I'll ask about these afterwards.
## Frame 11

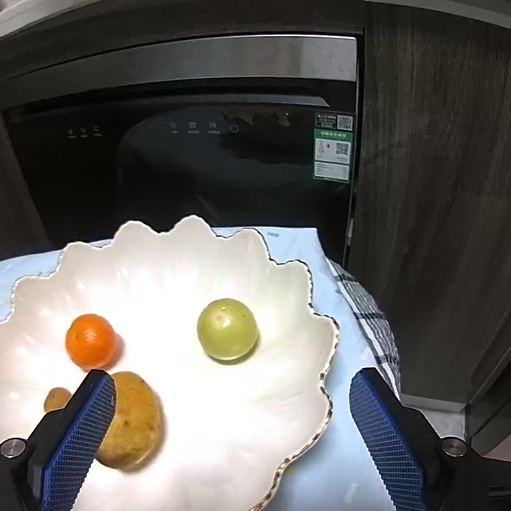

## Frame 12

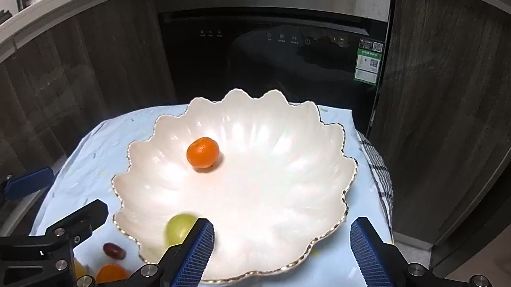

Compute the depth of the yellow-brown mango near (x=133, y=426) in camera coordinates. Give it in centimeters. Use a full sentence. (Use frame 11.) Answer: The distance between the lens and the yellow-brown mango near (x=133, y=426) is 22.1 cm.
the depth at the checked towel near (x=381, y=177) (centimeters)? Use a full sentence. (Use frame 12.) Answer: Measured from the camera, the checked towel near (x=381, y=177) is 32.1 cm away.
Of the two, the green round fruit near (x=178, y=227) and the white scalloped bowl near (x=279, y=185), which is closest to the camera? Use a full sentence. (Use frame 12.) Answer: Out of the green round fruit near (x=178, y=227) and the white scalloped bowl near (x=279, y=185), closest to the camera is the green round fruit.
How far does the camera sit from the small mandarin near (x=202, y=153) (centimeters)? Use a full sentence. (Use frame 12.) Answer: The range from the camera to the small mandarin near (x=202, y=153) is 30.3 cm.
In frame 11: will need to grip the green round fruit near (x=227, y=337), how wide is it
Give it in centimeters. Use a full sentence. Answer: For the green round fruit near (x=227, y=337), the width is 4.6 cm.
